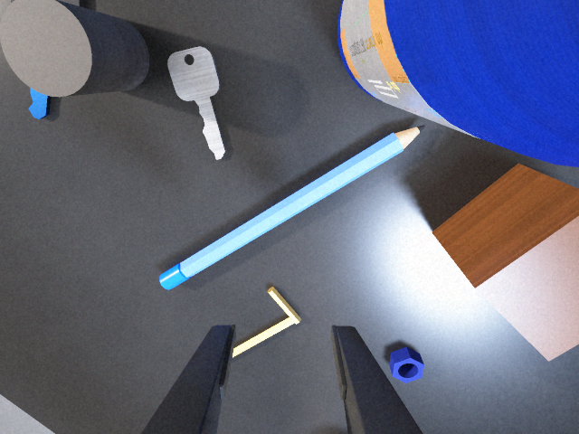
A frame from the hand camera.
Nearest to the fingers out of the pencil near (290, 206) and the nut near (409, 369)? pencil
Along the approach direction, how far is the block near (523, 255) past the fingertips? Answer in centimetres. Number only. 0.8
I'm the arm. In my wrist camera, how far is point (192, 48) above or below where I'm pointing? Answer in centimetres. 8.9 up
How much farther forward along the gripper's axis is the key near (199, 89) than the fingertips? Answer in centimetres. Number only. 6.1
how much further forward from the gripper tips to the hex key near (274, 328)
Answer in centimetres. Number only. 5.6
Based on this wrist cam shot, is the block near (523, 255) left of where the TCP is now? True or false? False.
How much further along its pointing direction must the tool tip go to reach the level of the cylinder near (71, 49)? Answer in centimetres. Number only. 2.4
